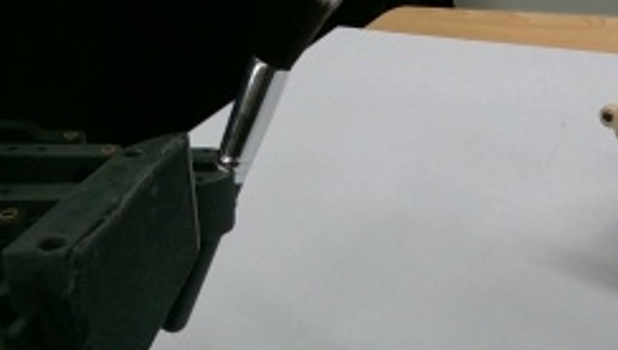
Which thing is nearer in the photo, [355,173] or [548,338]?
[548,338]

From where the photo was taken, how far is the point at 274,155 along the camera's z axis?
0.489m

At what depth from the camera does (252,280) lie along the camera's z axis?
0.376m

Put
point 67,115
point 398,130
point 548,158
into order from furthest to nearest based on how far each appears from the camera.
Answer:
point 67,115, point 398,130, point 548,158

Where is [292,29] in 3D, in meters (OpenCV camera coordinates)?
(-0.005, -0.048, 0.180)

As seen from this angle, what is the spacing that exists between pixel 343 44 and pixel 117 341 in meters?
0.581

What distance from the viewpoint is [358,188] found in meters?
0.406

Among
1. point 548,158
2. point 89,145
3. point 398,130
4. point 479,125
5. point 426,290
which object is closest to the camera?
point 89,145

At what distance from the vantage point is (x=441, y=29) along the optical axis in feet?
1.994

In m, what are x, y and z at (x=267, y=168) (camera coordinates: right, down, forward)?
(-0.034, -0.006, 0.479)

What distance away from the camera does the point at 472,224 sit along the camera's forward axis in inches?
13.19

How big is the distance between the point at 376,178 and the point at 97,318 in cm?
34.4

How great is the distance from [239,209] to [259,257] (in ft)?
0.217

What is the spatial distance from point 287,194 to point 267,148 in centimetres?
8.2

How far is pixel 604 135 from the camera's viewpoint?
34.8 centimetres

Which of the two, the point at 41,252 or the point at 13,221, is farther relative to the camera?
the point at 13,221

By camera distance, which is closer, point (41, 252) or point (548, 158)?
point (41, 252)

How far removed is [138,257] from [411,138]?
0.367 meters

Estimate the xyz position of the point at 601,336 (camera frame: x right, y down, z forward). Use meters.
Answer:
(0.136, 0.075, 0.249)

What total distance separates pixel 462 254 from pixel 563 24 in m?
0.325

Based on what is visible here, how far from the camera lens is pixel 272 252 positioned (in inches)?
15.32

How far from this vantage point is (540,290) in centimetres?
28.0

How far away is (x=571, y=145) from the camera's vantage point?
352 mm
